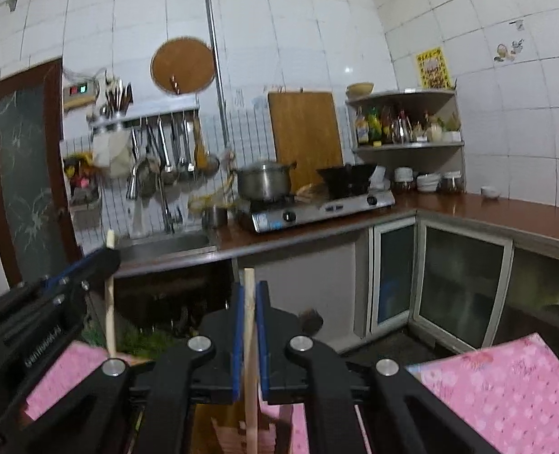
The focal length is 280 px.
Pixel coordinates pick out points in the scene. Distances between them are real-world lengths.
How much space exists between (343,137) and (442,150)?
0.685 m

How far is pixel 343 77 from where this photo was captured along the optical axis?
163.3 cm

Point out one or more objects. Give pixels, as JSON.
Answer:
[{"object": "pink dotted cloth", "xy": [519, 399]}]

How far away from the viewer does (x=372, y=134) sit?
1602mm

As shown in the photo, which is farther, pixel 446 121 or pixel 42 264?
pixel 446 121

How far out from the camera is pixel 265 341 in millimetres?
83

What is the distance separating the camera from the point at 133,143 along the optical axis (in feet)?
4.021

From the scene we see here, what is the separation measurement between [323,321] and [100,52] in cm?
188.6

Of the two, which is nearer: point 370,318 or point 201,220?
point 370,318

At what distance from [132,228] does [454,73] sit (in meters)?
2.096

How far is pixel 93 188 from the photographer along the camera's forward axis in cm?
117.6

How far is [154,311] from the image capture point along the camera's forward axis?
1239 mm

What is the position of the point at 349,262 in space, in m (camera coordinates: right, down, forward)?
(0.323, 0.165, 1.248)

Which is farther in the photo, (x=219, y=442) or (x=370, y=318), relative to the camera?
(x=370, y=318)

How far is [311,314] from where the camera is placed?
1.227 meters

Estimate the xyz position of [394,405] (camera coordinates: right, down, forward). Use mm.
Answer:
(30, 44, 54)

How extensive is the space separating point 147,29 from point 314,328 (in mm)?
1851

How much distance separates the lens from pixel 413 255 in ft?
4.285
